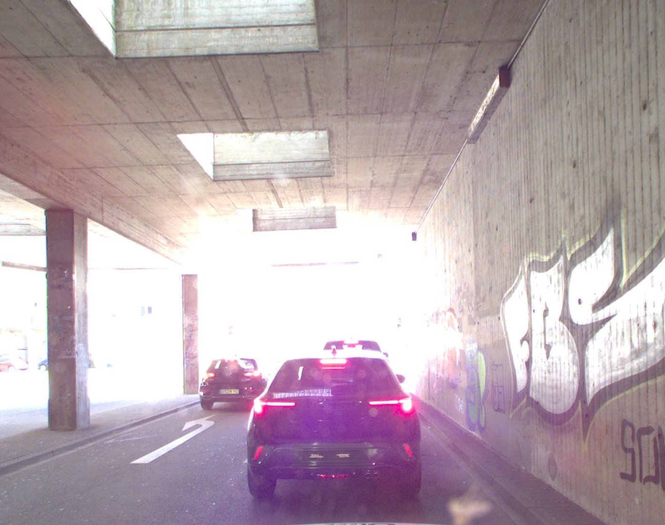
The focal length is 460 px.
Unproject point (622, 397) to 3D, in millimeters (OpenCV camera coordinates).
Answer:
(2190, 1000, 3264)

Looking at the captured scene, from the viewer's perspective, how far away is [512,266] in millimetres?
5742

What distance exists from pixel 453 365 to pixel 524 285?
3895mm

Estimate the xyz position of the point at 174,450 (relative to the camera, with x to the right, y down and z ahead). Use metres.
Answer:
(-2.43, 2.88, 6.87)

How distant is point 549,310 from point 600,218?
3.94ft

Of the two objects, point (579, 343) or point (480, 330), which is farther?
point (480, 330)

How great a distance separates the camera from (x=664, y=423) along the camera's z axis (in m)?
2.78

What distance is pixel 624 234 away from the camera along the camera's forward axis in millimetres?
3417

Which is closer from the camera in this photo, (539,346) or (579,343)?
(579,343)

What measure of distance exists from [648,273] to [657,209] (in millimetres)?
410

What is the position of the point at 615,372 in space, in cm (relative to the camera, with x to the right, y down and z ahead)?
(218, 84, 336)

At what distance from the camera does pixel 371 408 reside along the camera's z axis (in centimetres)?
418

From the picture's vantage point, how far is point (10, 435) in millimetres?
7937

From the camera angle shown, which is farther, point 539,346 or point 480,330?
point 480,330

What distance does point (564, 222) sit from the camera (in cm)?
440

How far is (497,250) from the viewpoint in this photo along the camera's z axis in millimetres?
6296

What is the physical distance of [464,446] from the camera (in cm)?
639

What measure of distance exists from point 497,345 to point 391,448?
2721 mm

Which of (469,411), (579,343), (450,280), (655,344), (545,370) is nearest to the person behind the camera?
(655,344)

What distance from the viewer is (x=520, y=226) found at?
18.2 ft

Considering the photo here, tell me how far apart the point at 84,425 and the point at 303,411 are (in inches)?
249

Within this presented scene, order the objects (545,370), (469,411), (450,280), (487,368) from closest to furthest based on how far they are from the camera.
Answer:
(545,370), (487,368), (469,411), (450,280)

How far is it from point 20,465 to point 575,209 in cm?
732
